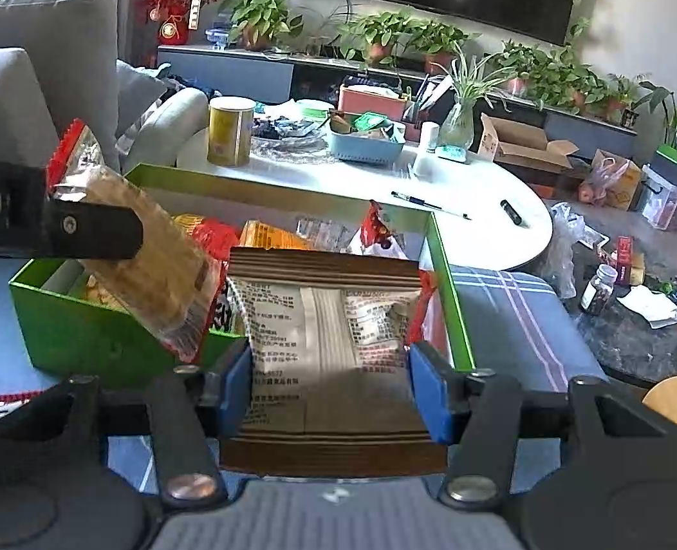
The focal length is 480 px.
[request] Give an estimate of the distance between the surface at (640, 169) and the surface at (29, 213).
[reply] 2854 mm
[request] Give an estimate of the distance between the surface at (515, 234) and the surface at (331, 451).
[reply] 728 mm
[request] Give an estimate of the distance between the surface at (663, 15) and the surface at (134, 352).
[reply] 3105 mm
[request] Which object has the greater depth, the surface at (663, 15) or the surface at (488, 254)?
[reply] the surface at (663, 15)
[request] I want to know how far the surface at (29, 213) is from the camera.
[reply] 87 mm
